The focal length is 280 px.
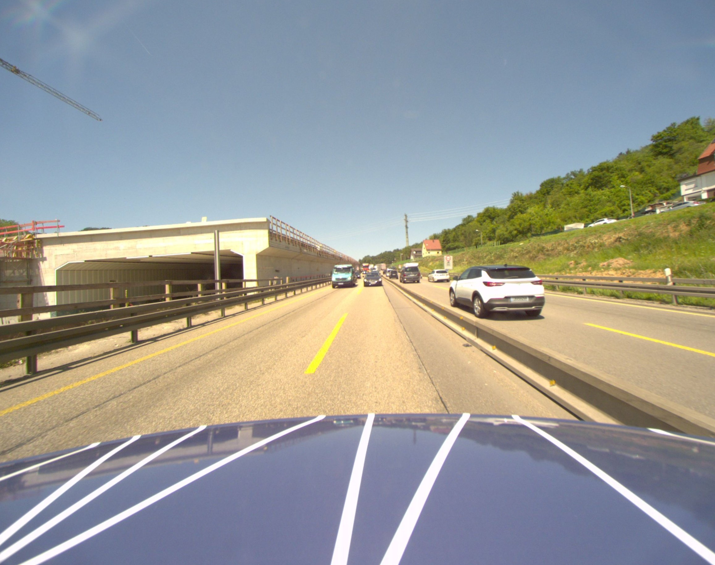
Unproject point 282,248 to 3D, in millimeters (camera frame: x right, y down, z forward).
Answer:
(-7077, -3288, 27054)

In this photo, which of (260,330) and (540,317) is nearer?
(540,317)

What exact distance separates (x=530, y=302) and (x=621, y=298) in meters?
8.48

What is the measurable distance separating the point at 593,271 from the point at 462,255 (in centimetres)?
5589

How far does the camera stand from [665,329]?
6.44 metres

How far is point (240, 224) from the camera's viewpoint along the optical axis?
78.6 ft

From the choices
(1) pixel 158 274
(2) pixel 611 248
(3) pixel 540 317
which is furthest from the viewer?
(1) pixel 158 274

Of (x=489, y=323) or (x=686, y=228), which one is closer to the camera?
(x=489, y=323)

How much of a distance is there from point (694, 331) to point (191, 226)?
28543mm

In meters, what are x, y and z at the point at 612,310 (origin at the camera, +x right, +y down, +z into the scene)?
(8.89, 0.96, 9.34)

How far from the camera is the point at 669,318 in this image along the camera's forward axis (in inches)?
302

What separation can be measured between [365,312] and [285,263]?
21.8m

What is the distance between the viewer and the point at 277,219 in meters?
25.5

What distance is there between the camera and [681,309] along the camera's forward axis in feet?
28.3

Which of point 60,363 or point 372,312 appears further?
point 372,312

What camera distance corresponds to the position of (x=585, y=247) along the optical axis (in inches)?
1416

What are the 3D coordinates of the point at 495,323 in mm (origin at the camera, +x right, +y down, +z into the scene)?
(3546, 1046, 7045)

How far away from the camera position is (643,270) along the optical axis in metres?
15.8

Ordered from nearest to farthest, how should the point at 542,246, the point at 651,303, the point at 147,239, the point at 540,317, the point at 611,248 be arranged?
the point at 540,317, the point at 651,303, the point at 147,239, the point at 611,248, the point at 542,246

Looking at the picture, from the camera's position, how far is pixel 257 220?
23541 millimetres

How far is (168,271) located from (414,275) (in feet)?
103

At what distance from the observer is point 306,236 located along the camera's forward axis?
3598 centimetres

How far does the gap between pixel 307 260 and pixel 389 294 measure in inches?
975
